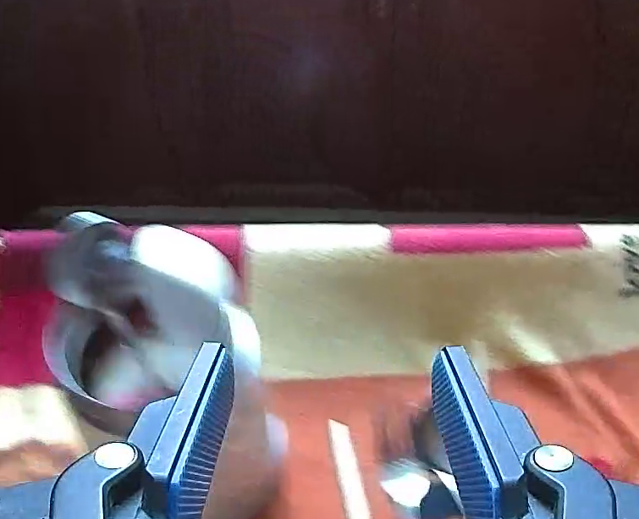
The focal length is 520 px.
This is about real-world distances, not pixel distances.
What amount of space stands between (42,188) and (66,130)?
0.630ft

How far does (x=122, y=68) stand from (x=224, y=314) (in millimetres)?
893

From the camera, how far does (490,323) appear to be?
13.75 inches

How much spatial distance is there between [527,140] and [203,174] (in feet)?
2.346

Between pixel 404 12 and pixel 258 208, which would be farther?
pixel 258 208

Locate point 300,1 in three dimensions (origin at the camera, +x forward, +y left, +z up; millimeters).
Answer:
(855, 35, 461)

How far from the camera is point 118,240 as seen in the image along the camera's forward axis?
0.207 metres

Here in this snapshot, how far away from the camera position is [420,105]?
1.001 meters

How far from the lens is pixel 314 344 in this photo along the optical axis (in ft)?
1.118

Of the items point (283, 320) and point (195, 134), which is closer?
point (283, 320)

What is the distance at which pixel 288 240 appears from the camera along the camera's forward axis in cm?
35.8

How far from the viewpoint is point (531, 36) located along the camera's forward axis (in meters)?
0.882

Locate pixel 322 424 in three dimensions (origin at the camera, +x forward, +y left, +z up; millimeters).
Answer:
(314, -2, -103)

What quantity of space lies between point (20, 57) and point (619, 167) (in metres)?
1.358

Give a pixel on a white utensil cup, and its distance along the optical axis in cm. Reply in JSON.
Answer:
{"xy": [167, 359], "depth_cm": 23.4}

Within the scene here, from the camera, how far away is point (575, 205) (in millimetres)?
1162

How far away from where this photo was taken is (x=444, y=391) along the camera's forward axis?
11.2 cm

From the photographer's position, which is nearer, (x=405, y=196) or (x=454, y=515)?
(x=454, y=515)
